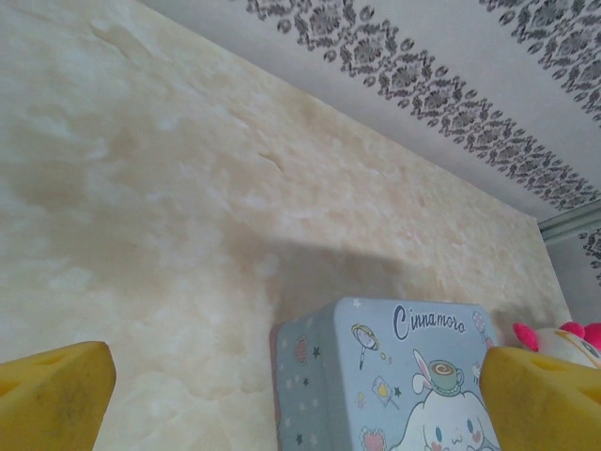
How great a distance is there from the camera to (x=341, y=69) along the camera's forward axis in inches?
16.18

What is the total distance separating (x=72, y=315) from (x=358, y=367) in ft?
0.528

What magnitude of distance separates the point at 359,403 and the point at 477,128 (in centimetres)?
43.7

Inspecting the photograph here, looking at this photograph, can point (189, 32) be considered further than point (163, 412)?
Yes

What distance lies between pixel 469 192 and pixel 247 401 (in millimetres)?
479

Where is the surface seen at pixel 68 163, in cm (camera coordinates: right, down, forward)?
(-14.4, -4.2, 23.3)

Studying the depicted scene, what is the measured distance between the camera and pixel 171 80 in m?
0.309

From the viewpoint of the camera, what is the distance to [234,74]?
0.358m

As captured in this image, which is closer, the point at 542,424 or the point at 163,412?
the point at 542,424

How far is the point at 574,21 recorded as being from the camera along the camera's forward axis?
1.220 ft

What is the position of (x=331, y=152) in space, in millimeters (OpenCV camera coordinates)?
(40, -82, 400)

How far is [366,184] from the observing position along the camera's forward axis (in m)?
0.416

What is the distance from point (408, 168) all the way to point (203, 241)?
1.055ft

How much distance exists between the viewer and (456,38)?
38.4cm

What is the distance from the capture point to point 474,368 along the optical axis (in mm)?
269

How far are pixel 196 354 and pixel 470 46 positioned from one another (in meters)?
0.404

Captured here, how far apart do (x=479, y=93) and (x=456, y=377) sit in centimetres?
35.0

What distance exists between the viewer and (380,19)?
1.190 feet

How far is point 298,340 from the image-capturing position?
241mm

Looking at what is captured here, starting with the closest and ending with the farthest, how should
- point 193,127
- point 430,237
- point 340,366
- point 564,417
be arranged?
point 564,417
point 340,366
point 193,127
point 430,237

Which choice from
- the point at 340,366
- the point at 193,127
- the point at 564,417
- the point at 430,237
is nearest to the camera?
the point at 564,417

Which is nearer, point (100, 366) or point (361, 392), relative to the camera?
point (100, 366)

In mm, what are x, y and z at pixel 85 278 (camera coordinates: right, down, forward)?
(-121, 29, 213)
